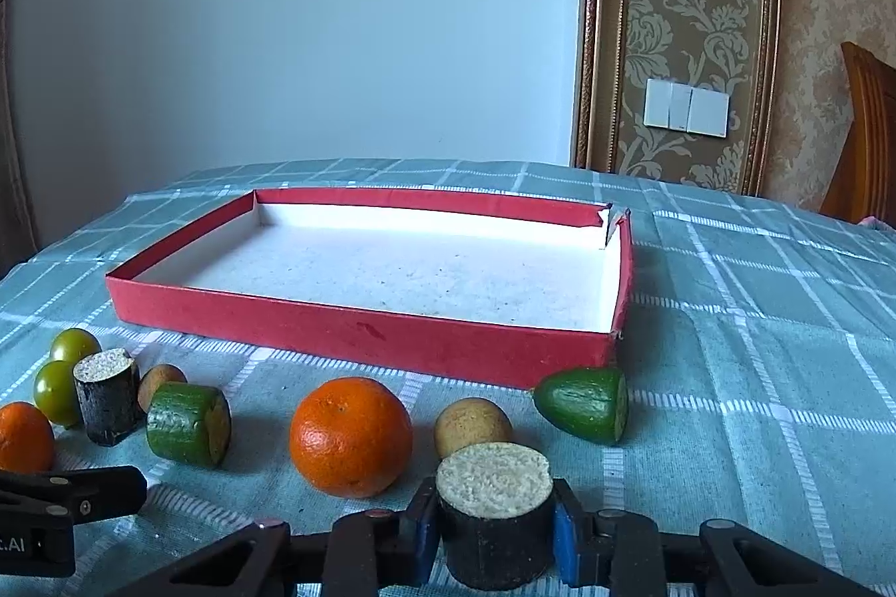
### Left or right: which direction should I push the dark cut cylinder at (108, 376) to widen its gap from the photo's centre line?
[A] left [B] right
[A] left

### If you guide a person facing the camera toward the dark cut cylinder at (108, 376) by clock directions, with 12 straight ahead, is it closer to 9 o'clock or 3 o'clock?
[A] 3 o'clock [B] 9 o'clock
[A] 3 o'clock

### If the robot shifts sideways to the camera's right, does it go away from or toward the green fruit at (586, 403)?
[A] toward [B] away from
[A] toward

